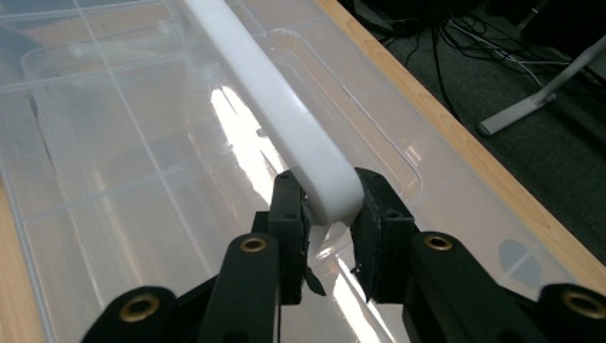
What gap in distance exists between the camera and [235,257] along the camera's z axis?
6.4cm

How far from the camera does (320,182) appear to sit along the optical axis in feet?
0.299

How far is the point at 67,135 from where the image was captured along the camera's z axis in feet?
1.074

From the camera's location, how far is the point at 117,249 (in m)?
0.280

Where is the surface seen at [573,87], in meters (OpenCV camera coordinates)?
(1.349, -0.416, 1.534)

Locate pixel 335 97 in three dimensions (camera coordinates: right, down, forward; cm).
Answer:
(4.3, -9.6, 40.5)

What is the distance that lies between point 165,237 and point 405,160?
27.5 centimetres

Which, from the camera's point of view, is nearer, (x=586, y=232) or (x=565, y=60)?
(x=586, y=232)

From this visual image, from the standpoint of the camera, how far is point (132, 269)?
0.899 feet

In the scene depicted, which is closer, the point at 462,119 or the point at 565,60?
the point at 462,119

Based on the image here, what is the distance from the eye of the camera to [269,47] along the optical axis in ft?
1.421

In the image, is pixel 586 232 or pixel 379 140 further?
pixel 586 232

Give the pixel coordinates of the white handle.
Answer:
(286,107)

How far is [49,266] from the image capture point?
266 mm

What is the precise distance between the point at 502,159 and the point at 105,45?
4.552 feet

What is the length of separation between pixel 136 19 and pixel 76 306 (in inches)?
14.30

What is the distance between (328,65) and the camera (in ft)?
1.423

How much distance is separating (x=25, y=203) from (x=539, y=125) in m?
1.736
